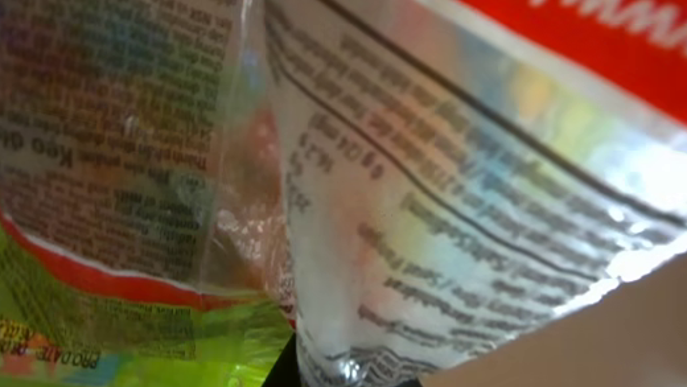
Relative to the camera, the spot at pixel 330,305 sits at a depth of 0.073 m.
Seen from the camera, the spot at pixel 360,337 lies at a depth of 0.072 m.
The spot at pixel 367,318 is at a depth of 0.072 m.
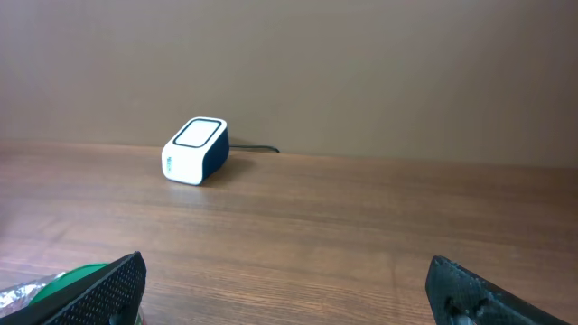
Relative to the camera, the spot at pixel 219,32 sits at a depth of 0.557 m.
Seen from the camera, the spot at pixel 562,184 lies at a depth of 0.508 m.
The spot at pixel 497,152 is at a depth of 0.575 m.
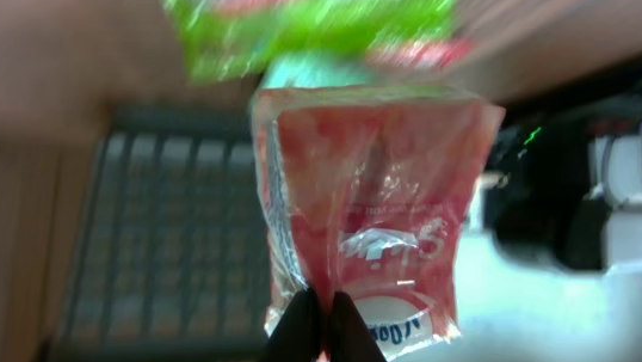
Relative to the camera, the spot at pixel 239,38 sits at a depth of 0.187 m.
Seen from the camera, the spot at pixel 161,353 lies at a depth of 0.378 m.
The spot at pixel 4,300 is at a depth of 0.733 m.
